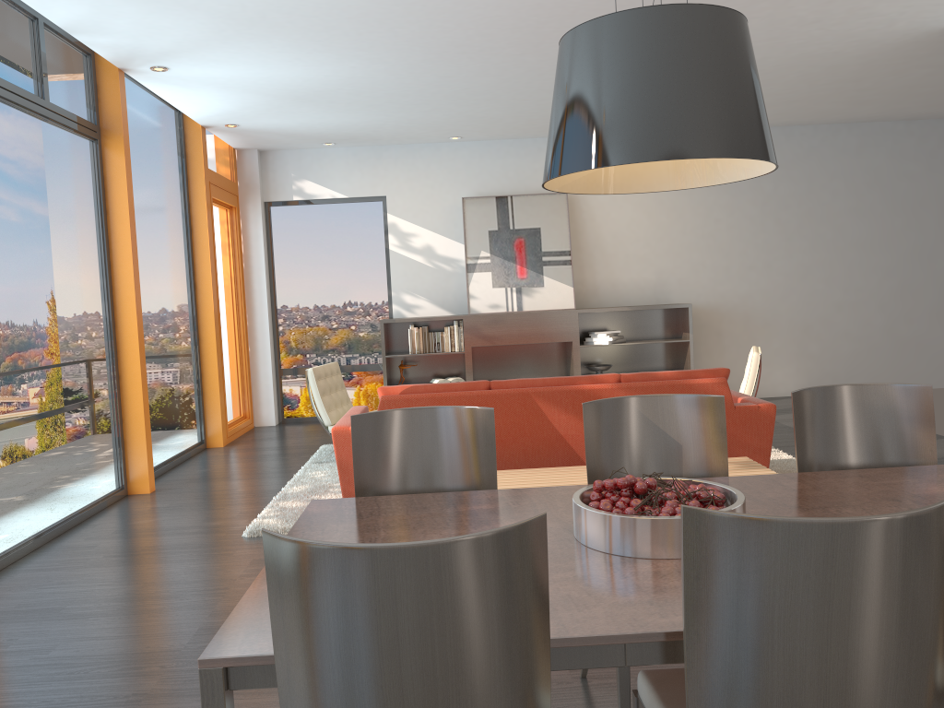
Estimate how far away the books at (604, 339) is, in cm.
908.4
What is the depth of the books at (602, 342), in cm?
908.7
